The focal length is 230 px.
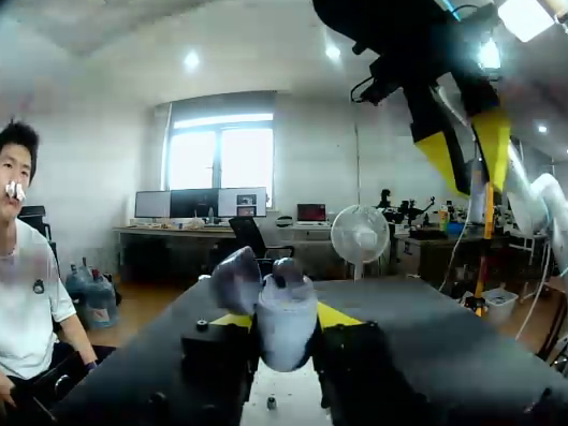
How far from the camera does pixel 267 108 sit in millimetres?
2849

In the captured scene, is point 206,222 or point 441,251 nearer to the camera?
point 441,251

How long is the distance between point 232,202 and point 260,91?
5.266 ft

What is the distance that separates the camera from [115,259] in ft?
7.157

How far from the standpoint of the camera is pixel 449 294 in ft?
4.197

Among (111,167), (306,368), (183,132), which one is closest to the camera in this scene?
(306,368)

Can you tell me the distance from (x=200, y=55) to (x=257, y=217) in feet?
6.386

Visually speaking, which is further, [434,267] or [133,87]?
[133,87]

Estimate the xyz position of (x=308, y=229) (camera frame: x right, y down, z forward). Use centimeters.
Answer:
(24.7, 16.1, 225.1)

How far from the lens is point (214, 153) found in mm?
2986

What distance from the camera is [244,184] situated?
3.004 metres

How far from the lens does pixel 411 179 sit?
268.6 cm

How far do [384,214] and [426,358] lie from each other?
5.263 feet

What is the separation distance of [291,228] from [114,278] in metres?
2.258

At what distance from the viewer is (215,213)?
98.76 inches

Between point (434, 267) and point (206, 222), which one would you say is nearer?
point (434, 267)

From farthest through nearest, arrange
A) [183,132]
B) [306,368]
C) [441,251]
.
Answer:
1. [183,132]
2. [441,251]
3. [306,368]

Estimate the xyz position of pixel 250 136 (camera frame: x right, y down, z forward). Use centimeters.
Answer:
(-45.7, -105.1, 297.1)

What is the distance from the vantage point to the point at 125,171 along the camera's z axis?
2398 mm

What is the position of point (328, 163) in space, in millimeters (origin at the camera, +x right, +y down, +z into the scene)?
(562, -634, 2813)

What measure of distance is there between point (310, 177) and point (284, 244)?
95.0 centimetres

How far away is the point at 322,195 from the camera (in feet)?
9.290

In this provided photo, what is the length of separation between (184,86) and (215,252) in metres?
2.160
